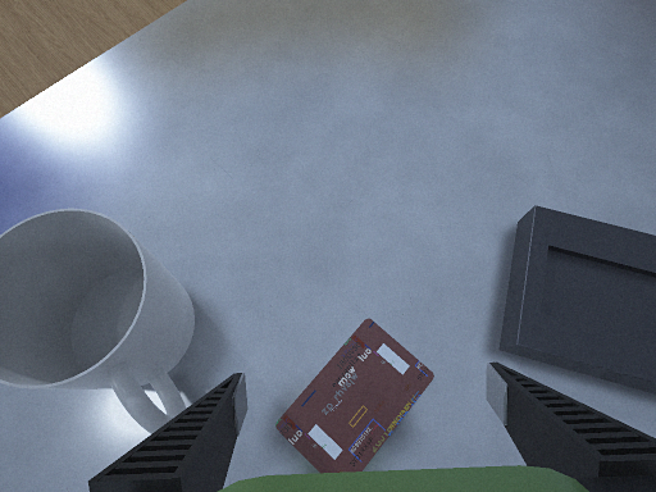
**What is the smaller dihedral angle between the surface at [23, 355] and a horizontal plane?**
88 deg

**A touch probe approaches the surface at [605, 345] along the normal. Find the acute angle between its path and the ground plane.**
90 deg

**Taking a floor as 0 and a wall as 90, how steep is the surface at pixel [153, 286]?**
89 deg

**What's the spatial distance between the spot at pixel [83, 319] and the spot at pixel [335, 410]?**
164mm

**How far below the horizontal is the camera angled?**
70 deg

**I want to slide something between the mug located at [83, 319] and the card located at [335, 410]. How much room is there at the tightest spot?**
51mm

